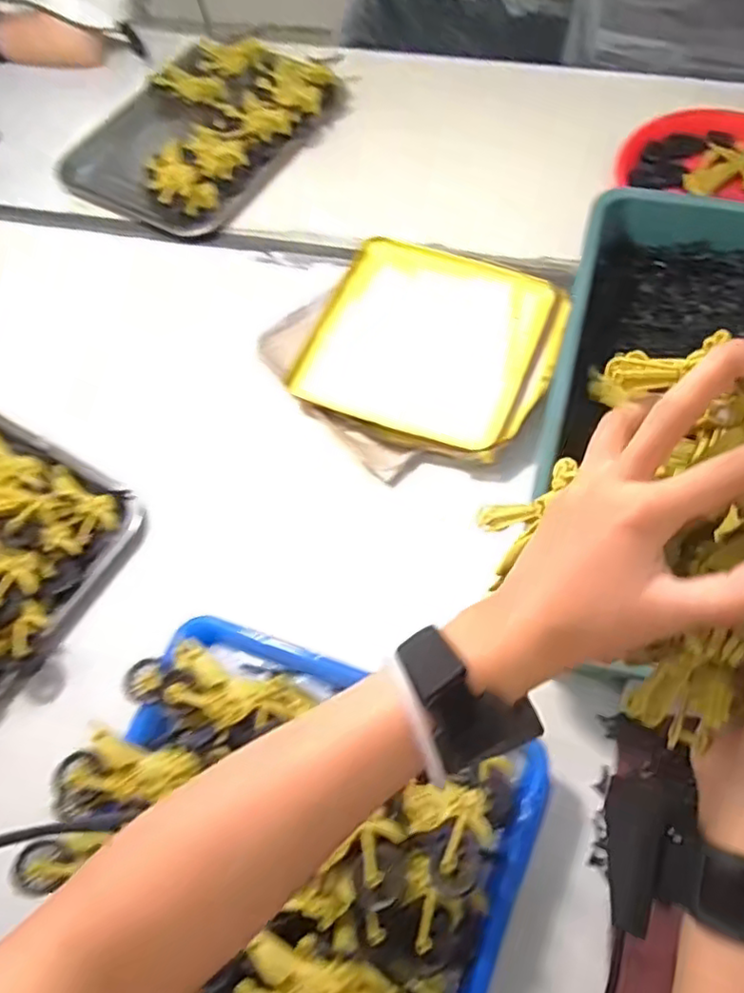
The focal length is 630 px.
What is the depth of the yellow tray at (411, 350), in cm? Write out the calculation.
Opposite edges: (317, 318), (545, 391)
True span ≈ 26.4 cm
Span in pixels = sqrt((545 - 317)^2 + (391 - 318)^2) = 239 px
Depth = focal length * true span / span in pixels = 630 * 26.4 / 239 = 69.6 cm
